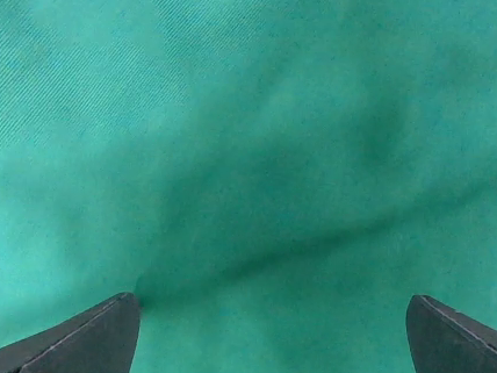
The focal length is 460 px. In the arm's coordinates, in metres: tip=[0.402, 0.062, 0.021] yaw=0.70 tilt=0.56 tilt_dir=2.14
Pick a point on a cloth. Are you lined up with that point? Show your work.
Cloth: pixel (279, 149)
Spot straight below the gripper: (261, 282)
Error right in the image ≈ 0.006 m
Error up in the image ≈ 0.046 m
Image right, in the arm's axes = (cos(yaw), sin(yaw)) = (cos(0.70), sin(0.70)) = (0.765, 0.644)
Image up, in the arm's axes = (-sin(yaw), cos(yaw)) = (-0.644, 0.765)
Move = error right * image right + error up * image up = 0.006 * (0.765, 0.644) + 0.046 * (-0.644, 0.765) = (-0.025, 0.039) m
Target = tip + move = (0.402, 0.062) + (-0.025, 0.039) = (0.377, 0.101) m
Distance to move = sqrt((-0.025)^2 + 0.039^2) = 0.046 m
Lined up (within 0.02 m)? 0.046 >= 0.02, so no
